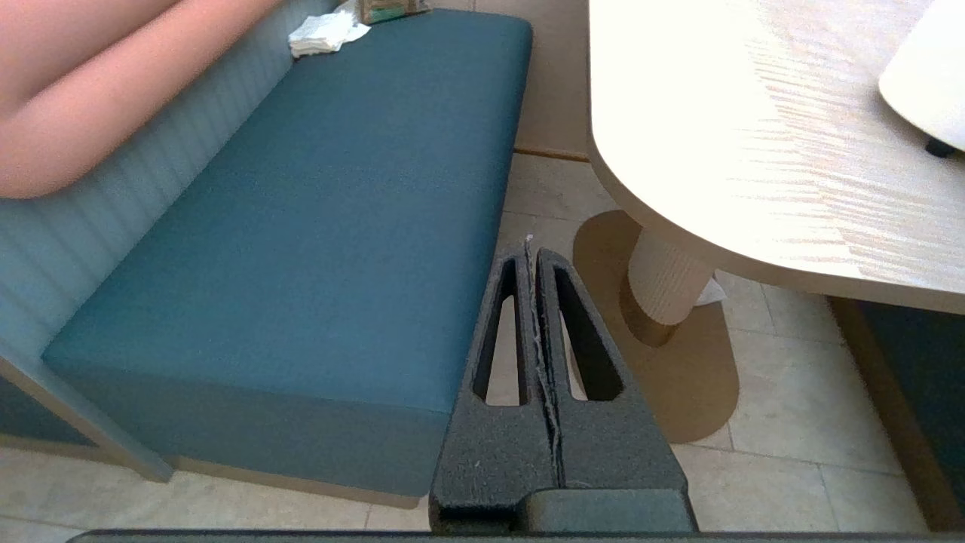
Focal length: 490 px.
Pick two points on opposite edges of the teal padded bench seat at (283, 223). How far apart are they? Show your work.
Real size ≈ 86.5 cm
Edge pixels: (238, 467), (314, 57)
Size in pixels = √((314 − 238)² + (467 − 57)²) = 417 px
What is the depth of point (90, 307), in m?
0.64
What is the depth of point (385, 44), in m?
1.19
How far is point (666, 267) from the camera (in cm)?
100.9
